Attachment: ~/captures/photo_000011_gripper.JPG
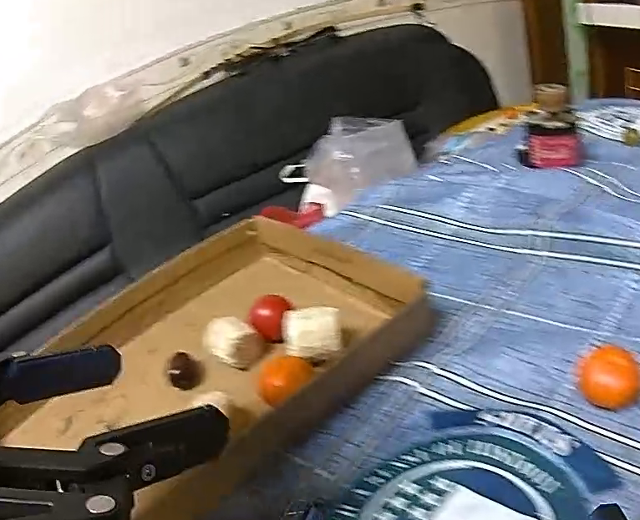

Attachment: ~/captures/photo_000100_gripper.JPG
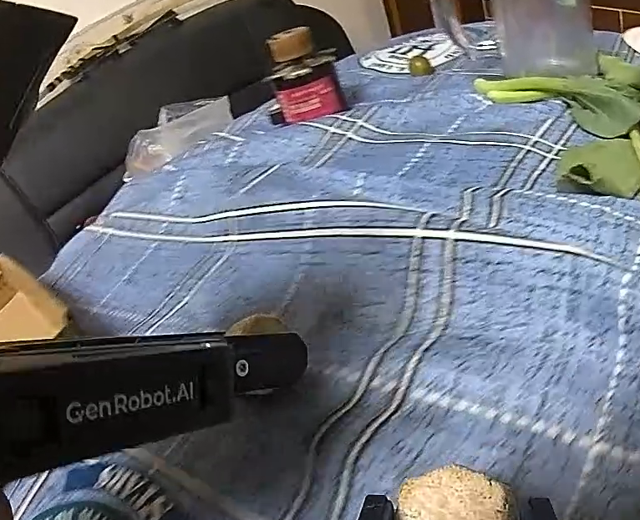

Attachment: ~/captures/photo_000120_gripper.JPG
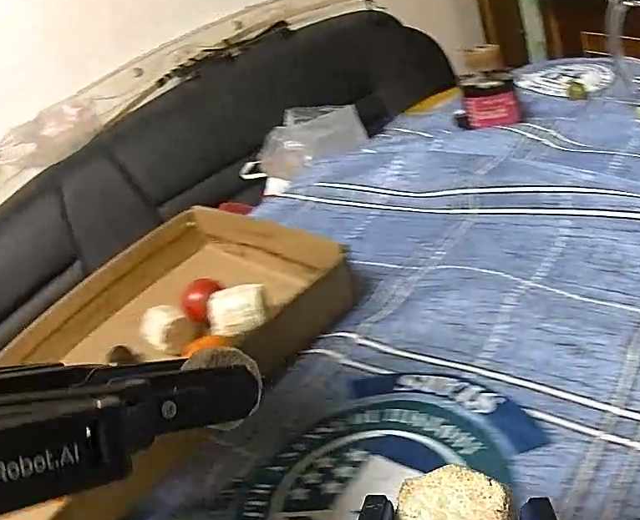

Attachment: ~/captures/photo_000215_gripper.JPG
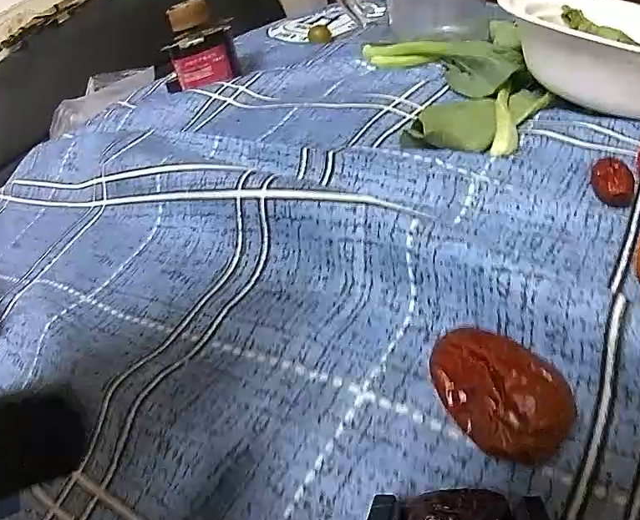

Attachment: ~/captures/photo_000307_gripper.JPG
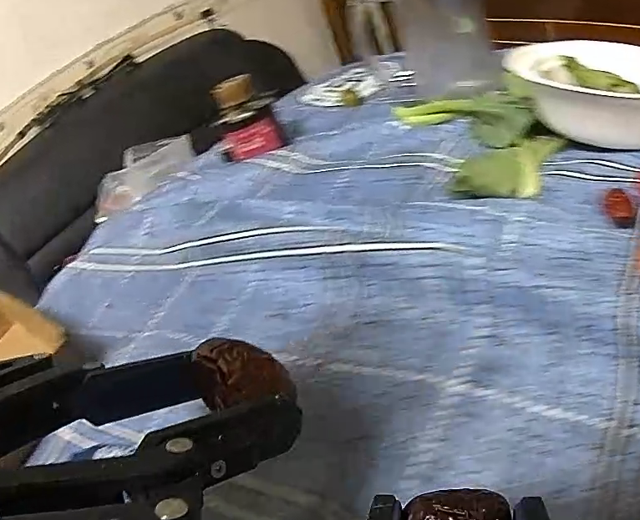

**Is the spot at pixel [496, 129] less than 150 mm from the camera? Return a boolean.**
false

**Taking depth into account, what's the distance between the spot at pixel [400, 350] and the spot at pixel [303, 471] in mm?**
Around 71 mm, point to point.

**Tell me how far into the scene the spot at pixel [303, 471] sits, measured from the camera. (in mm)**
Close to 195 mm.

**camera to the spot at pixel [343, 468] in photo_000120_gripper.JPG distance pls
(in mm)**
It's roughly 205 mm from the lens.

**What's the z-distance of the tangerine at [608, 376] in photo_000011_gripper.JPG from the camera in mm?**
Estimated at 209 mm.

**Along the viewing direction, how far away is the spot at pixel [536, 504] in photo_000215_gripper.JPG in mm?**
It's 97 mm away.

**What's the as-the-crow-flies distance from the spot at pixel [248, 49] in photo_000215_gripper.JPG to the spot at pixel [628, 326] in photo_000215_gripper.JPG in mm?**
Straight line: 496 mm.

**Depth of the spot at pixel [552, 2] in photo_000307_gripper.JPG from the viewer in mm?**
823 mm.

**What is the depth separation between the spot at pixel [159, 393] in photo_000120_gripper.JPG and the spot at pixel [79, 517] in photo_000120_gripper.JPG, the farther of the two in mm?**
Something like 61 mm.

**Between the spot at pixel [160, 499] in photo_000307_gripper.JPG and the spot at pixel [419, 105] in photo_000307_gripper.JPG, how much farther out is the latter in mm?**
The spot at pixel [419, 105] in photo_000307_gripper.JPG is farther by 361 mm.

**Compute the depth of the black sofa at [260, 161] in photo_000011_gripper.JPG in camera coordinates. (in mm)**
Close to 1176 mm.

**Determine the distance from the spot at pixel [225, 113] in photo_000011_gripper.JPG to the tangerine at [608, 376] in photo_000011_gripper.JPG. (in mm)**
Best guess: 1107 mm.

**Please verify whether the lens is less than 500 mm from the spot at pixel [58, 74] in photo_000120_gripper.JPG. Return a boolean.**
false

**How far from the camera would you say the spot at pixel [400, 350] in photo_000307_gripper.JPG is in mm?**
Close to 228 mm.

